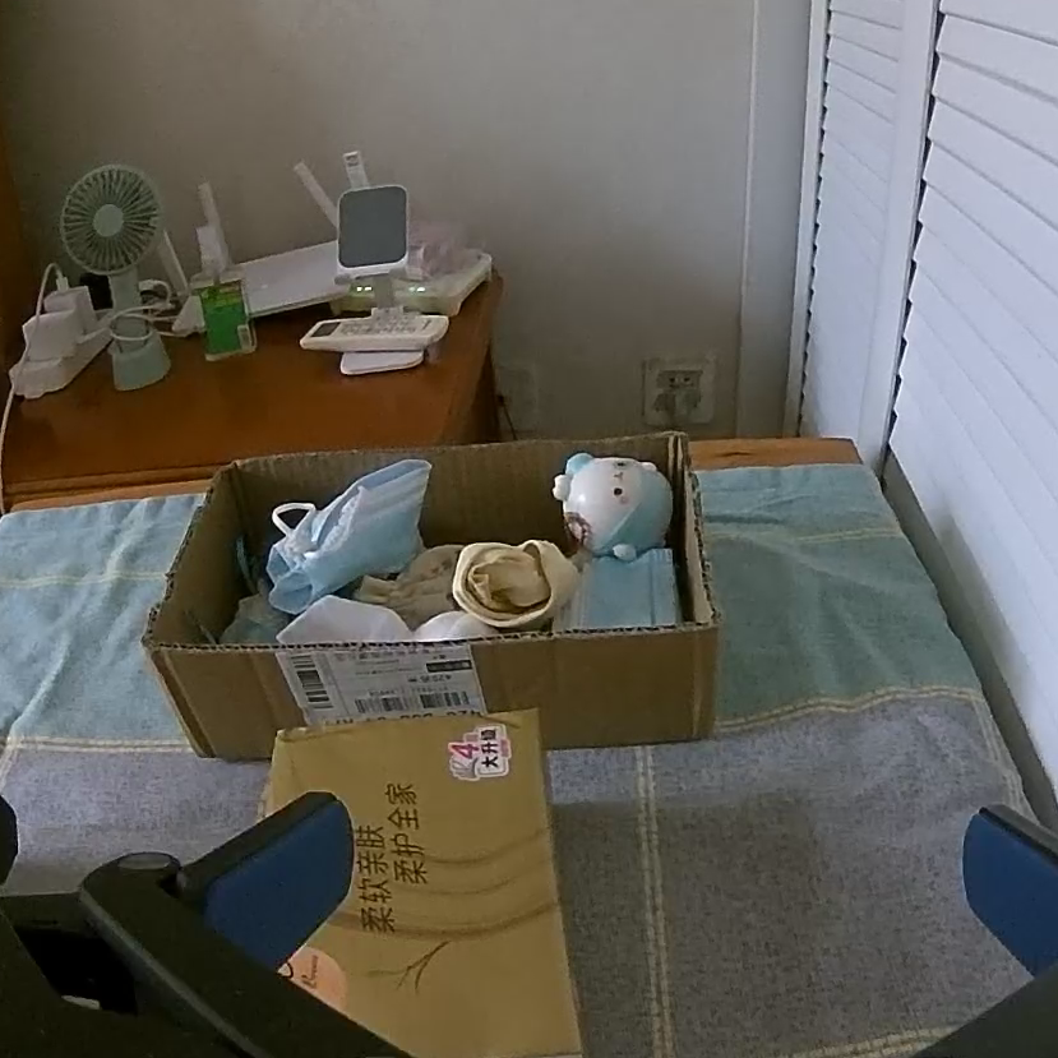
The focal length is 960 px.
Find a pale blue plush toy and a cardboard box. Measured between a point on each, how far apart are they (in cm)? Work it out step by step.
Pale blue plush toy: at (613, 499), depth: about 41.4 cm
Cardboard box: at (605, 683), depth: about 35.7 cm
Gap across the image: about 7.4 cm
Depth gap = 41.4 - 35.7 = 5.7 cm
Total distance = sqrt(gap across the image^2 + depth gap^2) = sqrt(7.4^2 + 5.7^2) = 9.3 cm
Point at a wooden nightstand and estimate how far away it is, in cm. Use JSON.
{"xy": [81, 442], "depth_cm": 71.3}
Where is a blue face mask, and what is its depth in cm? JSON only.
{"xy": [364, 534], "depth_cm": 38.8}
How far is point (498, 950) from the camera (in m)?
0.249
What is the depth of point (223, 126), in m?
0.866
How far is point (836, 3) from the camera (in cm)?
75.0
